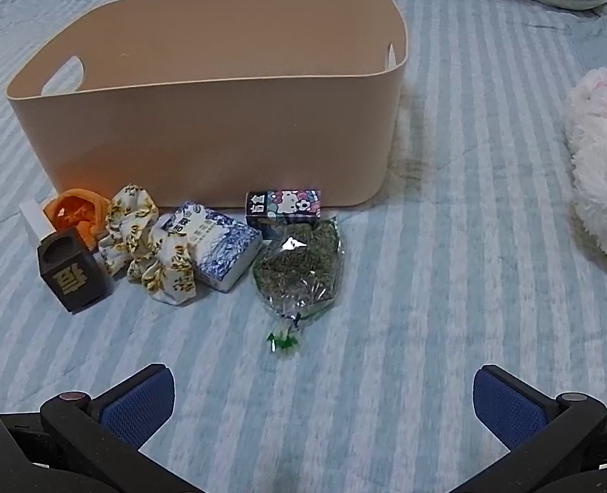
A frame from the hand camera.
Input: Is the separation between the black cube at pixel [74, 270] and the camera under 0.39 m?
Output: Yes
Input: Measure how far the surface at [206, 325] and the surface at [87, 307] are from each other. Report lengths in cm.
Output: Somewhere around 9.0 cm.
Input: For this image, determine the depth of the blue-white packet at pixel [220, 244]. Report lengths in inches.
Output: It's 12.1 in away.
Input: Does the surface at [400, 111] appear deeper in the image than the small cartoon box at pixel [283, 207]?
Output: Yes
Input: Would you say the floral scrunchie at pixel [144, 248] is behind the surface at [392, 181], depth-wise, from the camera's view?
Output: No
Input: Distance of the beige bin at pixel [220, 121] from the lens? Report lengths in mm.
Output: It's 285 mm away.
